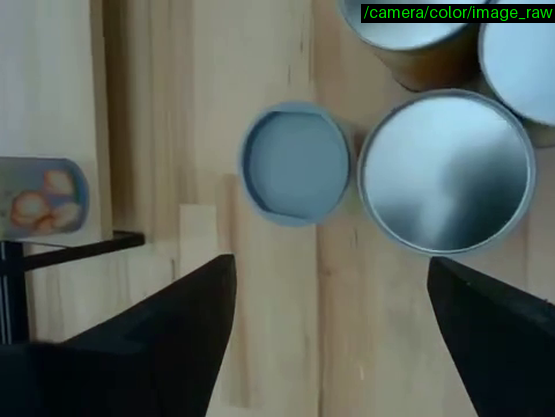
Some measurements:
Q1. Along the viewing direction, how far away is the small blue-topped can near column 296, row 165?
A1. around 20.4 cm

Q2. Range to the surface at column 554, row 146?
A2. around 20.8 cm

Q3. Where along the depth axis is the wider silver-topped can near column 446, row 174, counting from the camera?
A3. around 15.3 cm

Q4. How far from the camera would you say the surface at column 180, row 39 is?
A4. around 33.4 cm

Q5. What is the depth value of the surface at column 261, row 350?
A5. around 31.7 cm

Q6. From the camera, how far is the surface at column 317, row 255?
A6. around 28.7 cm

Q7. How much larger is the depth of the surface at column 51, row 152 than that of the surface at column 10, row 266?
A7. around 8.5 cm

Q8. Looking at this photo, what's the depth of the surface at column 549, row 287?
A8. around 21.6 cm

